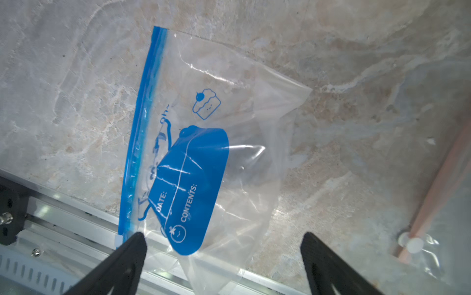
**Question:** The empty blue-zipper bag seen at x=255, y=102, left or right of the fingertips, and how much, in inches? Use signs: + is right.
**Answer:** +1.1

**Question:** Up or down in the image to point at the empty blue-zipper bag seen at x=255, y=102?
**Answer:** up

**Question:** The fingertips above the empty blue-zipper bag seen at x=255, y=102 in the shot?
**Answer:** no

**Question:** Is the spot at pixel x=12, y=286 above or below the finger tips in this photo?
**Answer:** below

